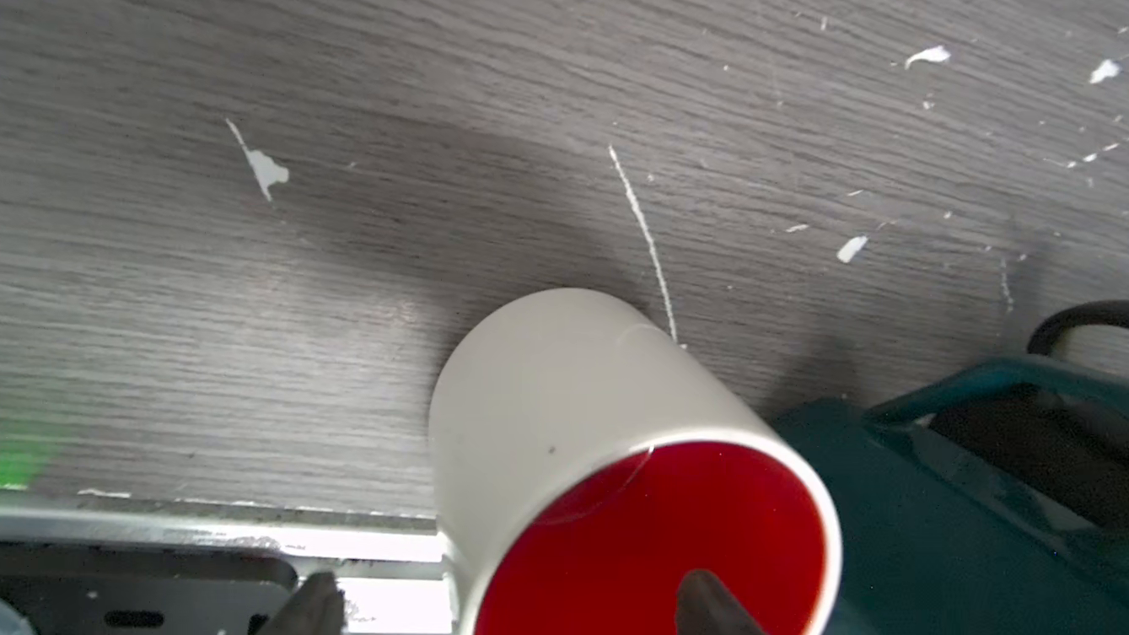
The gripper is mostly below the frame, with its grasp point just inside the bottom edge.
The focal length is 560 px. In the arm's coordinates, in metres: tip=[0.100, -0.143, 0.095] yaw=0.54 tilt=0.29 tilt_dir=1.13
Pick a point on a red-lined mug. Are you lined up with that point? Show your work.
Red-lined mug: at (564, 388)
Where the gripper would land: (480, 538)
Offset right in the image ≈ 0.022 m
Offset up in the image ≈ 0.019 m
Image right, in the arm's axes = (cos(yaw), sin(yaw)) = (cos(0.54), sin(0.54)) = (0.858, 0.514)
Image up, in the arm's axes = (-sin(yaw), cos(yaw)) = (-0.514, 0.858)
Move = offset right × image right + offset up × image up = 0.022 × (0.858, 0.514) + 0.019 × (-0.514, 0.858) = (0.009, 0.028) m
Target = tip + move = (0.100, -0.143) + (0.009, 0.028) = (0.109, -0.115) m
Length of the move = √(0.009² + 0.028²) = 0.029 m
Lined up (within 0.02 m)? 0.029 ≥ 0.02, so no
